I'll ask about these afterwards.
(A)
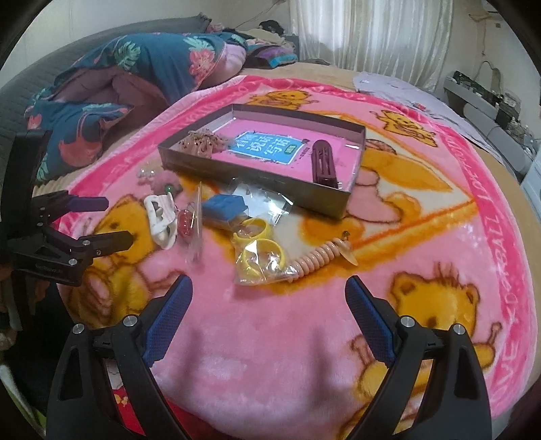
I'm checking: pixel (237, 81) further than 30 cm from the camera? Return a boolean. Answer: true
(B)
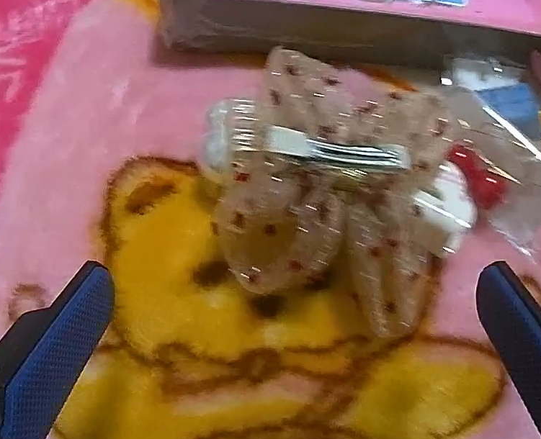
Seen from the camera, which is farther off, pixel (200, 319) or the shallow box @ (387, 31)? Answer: Looks like the shallow box @ (387, 31).
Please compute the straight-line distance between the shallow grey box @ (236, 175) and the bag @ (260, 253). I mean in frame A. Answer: ~11.9 cm
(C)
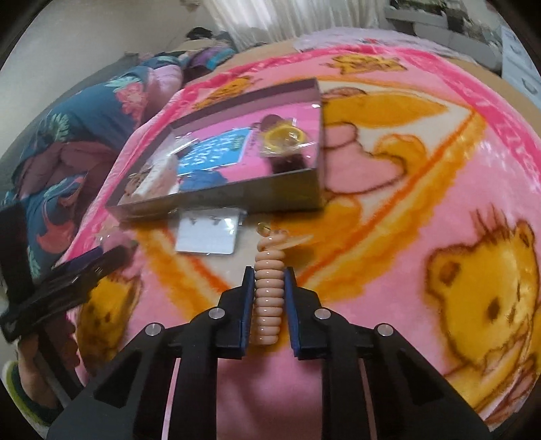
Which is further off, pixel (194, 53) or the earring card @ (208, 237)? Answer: pixel (194, 53)
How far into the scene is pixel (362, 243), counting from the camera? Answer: Around 12.9 cm.
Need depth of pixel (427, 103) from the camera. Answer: 19.5 cm or so.
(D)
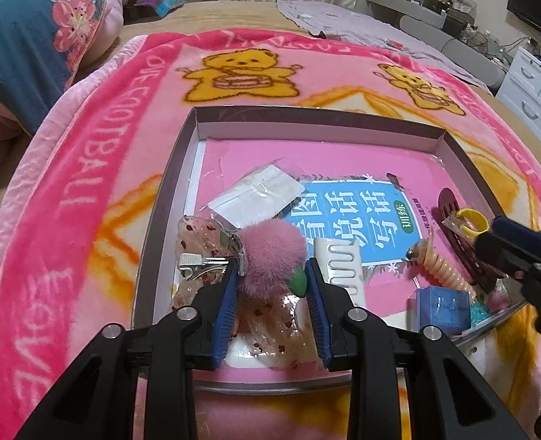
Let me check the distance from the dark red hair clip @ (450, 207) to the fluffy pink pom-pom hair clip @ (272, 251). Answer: I'd say 19.4 cm.
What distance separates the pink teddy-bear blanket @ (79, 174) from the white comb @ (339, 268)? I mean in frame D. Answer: Somewhere around 25.9 cm.
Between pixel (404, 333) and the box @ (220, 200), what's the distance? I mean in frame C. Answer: About 16.3 cm apart.
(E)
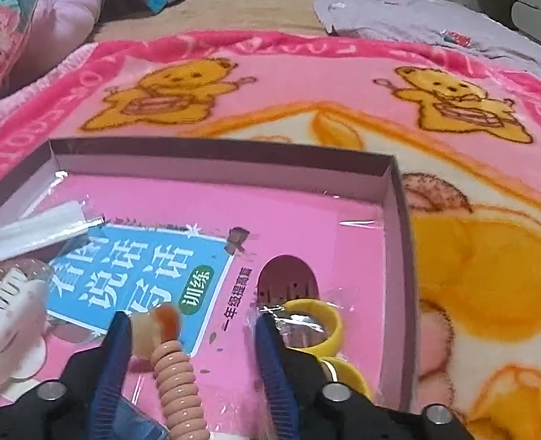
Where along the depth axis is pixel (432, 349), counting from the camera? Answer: About 17.2 cm.
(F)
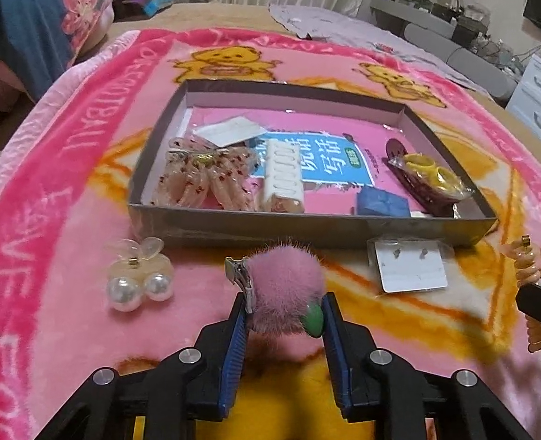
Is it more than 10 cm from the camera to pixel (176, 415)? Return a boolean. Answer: false
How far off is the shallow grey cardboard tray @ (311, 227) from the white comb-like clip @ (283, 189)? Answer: Approximately 3.0 cm.
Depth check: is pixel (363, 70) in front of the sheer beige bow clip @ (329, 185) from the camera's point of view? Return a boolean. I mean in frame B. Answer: false
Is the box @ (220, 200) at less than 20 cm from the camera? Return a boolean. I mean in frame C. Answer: true
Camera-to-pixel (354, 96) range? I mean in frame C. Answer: Estimated at 25.5 cm.
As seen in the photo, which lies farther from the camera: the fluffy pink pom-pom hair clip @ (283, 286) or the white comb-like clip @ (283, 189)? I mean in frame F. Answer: The white comb-like clip is farther.
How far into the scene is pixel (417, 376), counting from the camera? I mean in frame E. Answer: Roughly 12.2 cm.
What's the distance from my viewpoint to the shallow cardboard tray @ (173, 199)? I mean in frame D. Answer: Approximately 17.5 cm.
